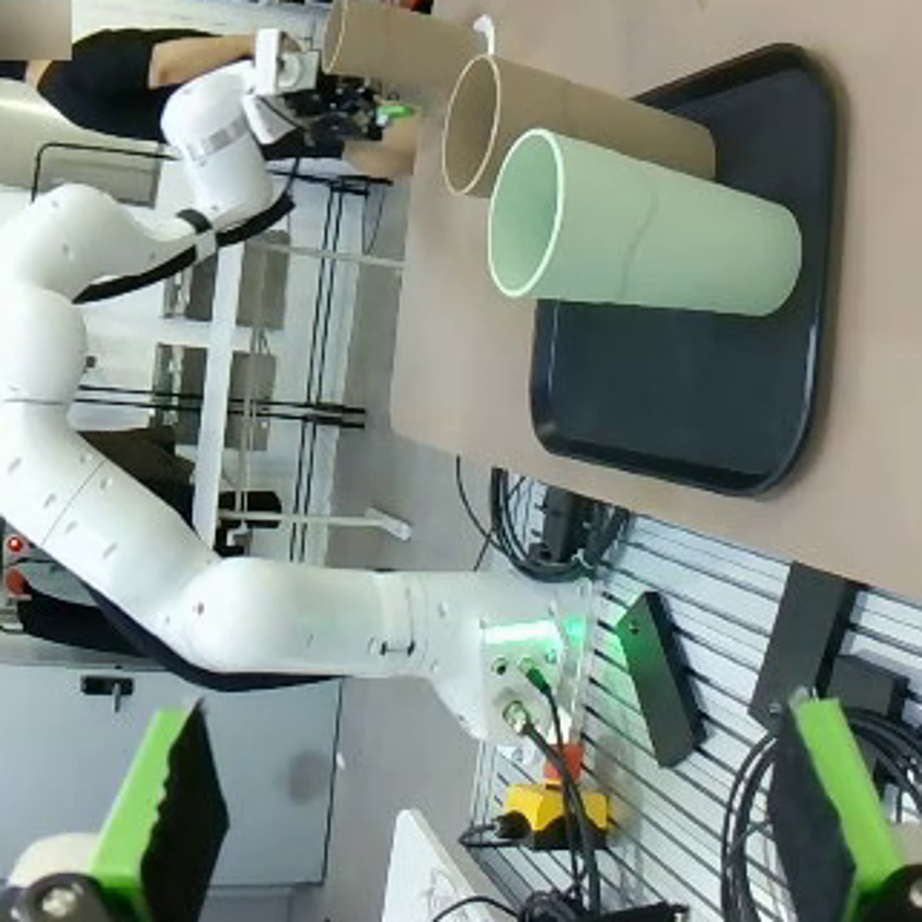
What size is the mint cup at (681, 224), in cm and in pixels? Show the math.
Actual size ≈ 17.3 cm
Edge pixels: (489, 211), (799, 233)
Apparent size = √((799 − 489)² + (233 − 211)²) = 311 px
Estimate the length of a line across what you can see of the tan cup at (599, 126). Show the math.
Actual size ≈ 16.1 cm
Edge pixels: (446, 126), (699, 126)
Apparent size = 699 − 446 = 253 px
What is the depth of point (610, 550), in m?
0.992
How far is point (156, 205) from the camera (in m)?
4.300
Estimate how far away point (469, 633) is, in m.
1.028
